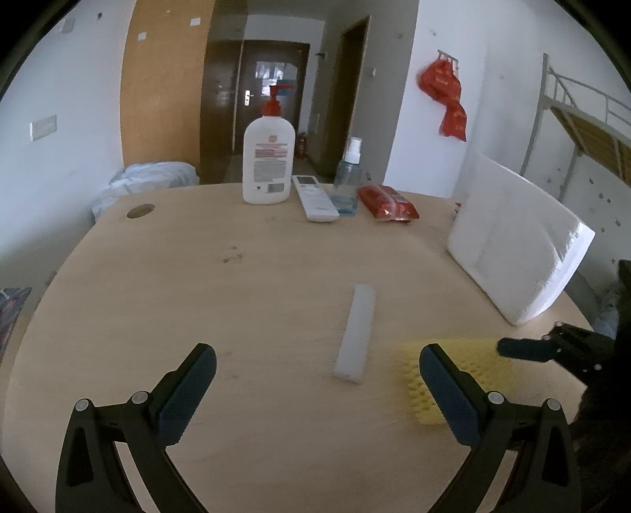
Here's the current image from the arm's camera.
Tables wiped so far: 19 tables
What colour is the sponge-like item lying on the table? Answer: Yellow
The white pump bottle at pixel x=269, y=158 and point x=426, y=368: which of them is farther from the lens? Answer: the white pump bottle at pixel x=269, y=158
Compute the norm of the vector from the white pump bottle at pixel x=269, y=158 to the white foam strip at pixel x=356, y=332. I need it in millimetres. No need to be exact. Answer: 283 mm
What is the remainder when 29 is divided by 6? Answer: The remainder is 5
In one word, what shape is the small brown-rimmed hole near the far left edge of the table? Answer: Oval
What's the range from the camera to the white remote at pixel x=314, y=196? I need it in millimetres. No need to be exact. Answer: 388 mm
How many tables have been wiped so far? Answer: 19 tables have been wiped so far.
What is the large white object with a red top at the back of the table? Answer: It is a pump bottle with a label on the front.
